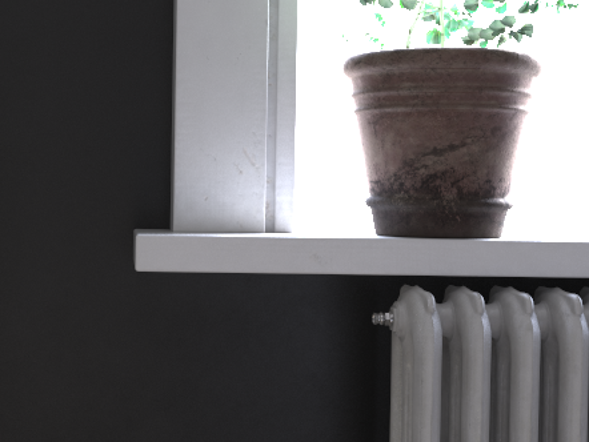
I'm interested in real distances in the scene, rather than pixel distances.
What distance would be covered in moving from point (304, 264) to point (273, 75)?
42 cm

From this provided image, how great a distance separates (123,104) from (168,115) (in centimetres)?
10

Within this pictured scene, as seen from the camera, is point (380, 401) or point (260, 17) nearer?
point (260, 17)

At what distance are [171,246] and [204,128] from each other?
282 millimetres

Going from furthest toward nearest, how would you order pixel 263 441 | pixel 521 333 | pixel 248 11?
pixel 263 441
pixel 248 11
pixel 521 333

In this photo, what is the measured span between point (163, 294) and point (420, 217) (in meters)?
0.56

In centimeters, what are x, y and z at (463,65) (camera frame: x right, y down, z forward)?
(30, -28, 215)

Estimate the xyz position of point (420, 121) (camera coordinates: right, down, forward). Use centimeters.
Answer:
(22, -18, 218)

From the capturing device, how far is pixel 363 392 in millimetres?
2489

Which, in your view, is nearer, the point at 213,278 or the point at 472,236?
the point at 472,236

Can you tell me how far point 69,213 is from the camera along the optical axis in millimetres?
2388

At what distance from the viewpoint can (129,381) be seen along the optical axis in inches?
95.1

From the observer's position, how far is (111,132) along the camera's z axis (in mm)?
2396

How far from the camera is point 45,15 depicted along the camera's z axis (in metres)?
2.37

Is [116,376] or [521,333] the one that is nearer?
[521,333]

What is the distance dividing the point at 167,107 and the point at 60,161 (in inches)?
9.7

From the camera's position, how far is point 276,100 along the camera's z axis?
7.68 feet

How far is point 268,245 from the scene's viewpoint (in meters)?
2.15

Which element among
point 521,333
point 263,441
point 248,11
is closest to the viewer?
point 521,333

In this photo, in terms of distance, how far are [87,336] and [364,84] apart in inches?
29.8

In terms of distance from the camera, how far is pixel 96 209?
2396mm

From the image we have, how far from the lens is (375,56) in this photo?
7.20ft

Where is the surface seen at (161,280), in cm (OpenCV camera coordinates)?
(-27, 12, 242)
